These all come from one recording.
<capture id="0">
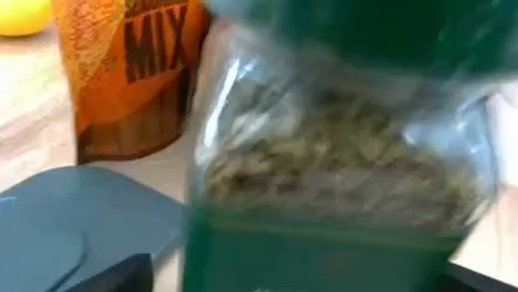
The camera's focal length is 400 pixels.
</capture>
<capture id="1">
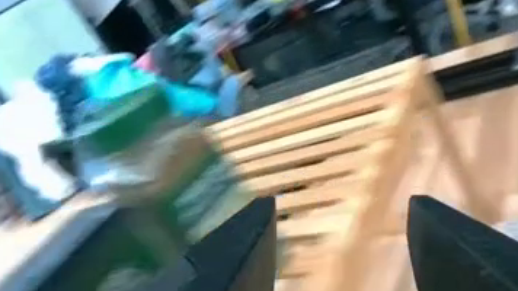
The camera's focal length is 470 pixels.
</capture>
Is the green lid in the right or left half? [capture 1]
left

